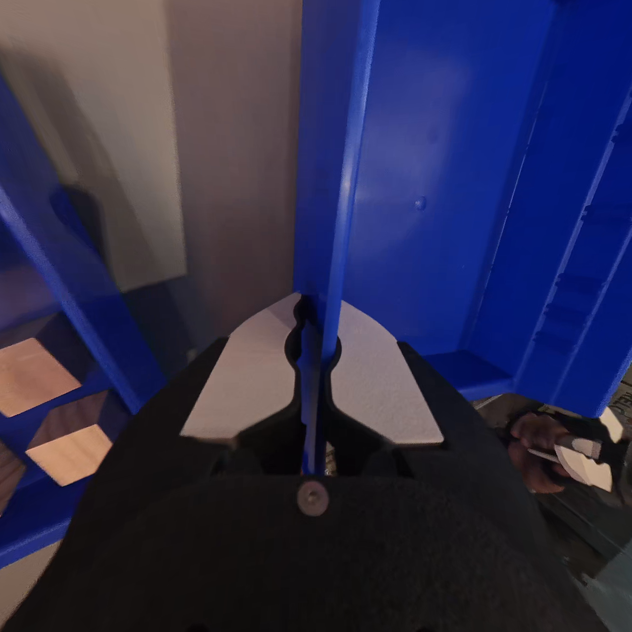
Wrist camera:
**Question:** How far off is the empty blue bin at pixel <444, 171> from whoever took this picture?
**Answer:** The empty blue bin at pixel <444, 171> sits about 19.0 centimeters away.

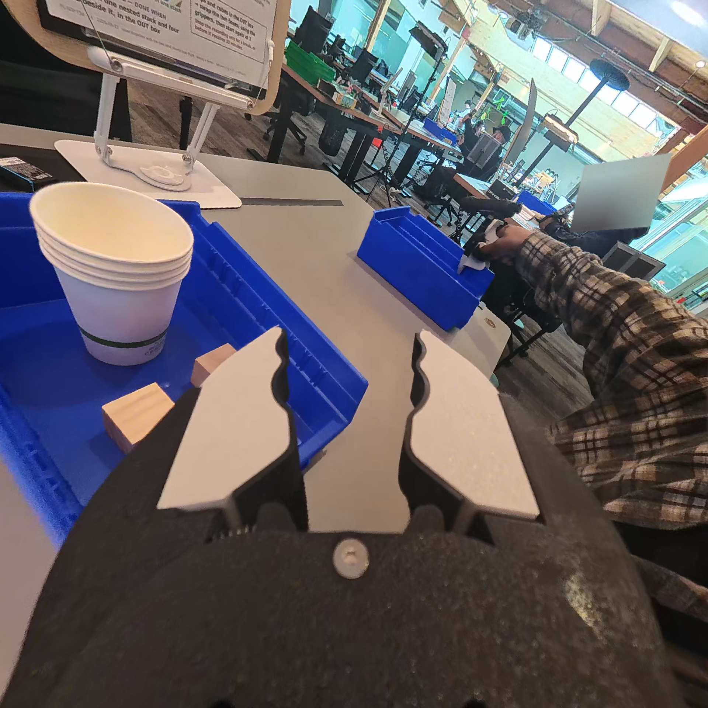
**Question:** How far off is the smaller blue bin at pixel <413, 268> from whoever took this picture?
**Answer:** The smaller blue bin at pixel <413, 268> sits about 62.1 centimeters away.

